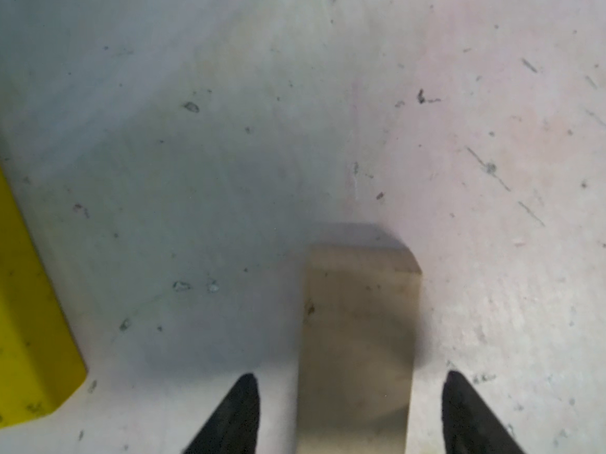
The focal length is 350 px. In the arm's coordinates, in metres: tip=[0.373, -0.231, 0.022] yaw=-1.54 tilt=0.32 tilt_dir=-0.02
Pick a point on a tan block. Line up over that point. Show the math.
Tan block: at (357, 332)
Where the gripper would land: (350, 378)
Error right in the image ≈ 0.002 m
Error up in the image ≈ 0.017 m
Image right, in the arm's axes = (cos(yaw), sin(yaw)) = (cos(-1.54), sin(-1.54)) = (0.031, -1.000)
Image up, in the arm's axes = (-sin(yaw), cos(yaw)) = (1.000, 0.031)
Move = error right * image right + error up * image up = 0.002 * (0.031, -1.000) + 0.017 * (1.000, 0.031) = (0.017, -0.001) m
Target = tip + move = (0.373, -0.231) + (0.017, -0.001) = (0.390, -0.232) m
Distance to move = sqrt(0.017^2 + (-0.001)^2) = 0.017 m
Already lined up (within 0.02 m)? 0.017 < 0.02, so yes
